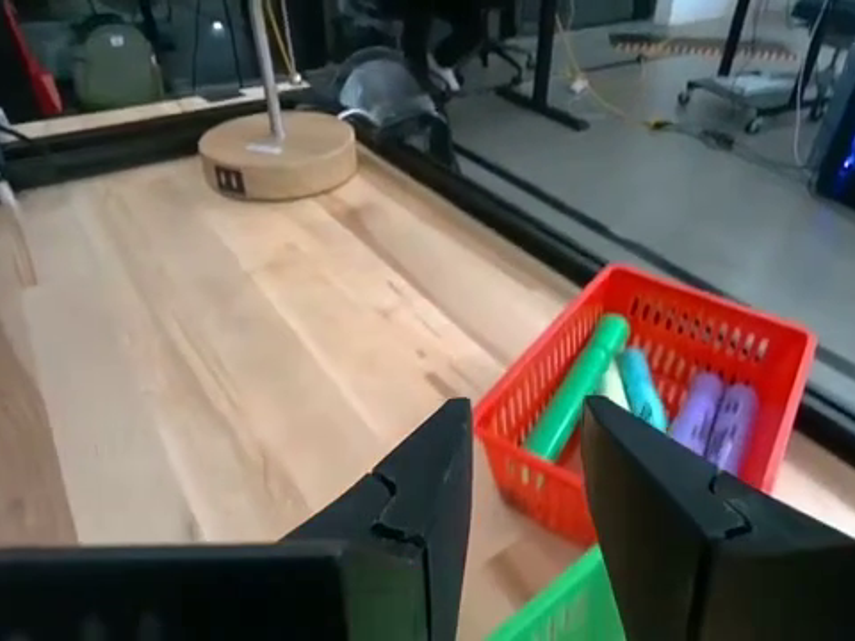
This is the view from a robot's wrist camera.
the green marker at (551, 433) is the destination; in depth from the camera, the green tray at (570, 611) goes farther
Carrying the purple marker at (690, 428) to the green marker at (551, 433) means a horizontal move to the left in the frame.
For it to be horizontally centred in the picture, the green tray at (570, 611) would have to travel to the left.
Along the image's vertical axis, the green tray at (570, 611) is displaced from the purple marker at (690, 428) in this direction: down.
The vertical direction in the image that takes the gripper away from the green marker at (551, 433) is up.
